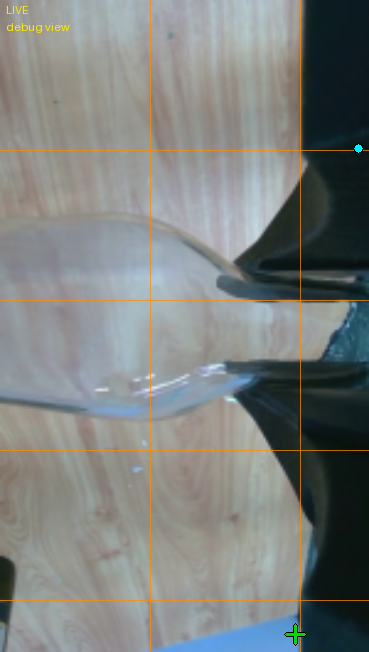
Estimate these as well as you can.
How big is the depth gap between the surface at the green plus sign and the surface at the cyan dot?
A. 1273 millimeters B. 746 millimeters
B
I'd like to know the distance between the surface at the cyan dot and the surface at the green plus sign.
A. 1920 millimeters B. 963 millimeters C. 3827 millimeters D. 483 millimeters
B
